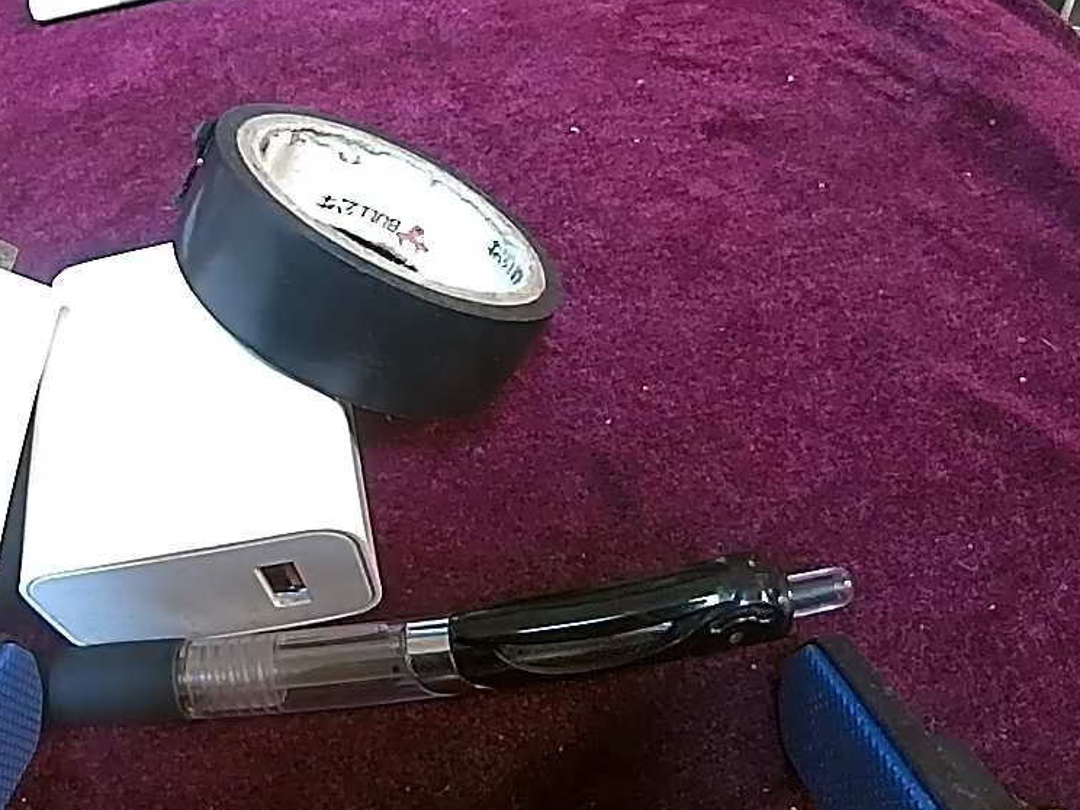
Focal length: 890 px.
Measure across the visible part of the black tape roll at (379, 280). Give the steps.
Physical size ≈ 5.2 cm
Edges: (190, 175), (521, 356)
Size in the image = √((521 − 190)² + (356 − 175)²) = 377 px
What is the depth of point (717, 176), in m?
0.17
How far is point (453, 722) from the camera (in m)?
0.11
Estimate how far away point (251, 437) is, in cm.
11.2
